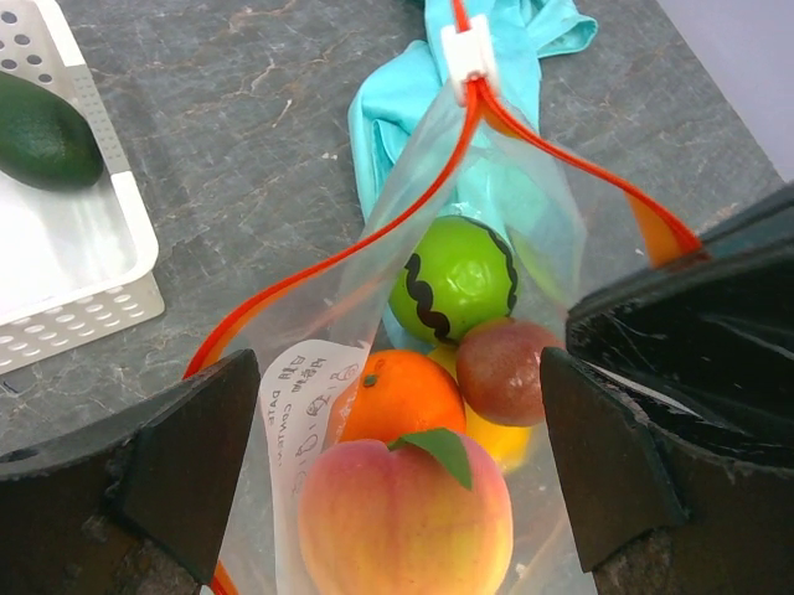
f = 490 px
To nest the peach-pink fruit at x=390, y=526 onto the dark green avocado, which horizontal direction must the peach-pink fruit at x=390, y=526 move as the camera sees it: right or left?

Left

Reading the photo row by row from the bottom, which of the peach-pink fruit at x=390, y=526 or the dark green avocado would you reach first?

The peach-pink fruit

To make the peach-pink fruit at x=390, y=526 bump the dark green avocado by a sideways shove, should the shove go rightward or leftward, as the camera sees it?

Leftward

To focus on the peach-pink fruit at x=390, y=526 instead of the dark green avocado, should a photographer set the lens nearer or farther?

Nearer

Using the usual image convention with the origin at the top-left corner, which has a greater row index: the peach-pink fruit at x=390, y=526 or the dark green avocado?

The peach-pink fruit

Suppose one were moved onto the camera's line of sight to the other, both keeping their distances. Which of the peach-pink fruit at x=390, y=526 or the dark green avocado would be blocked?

The dark green avocado

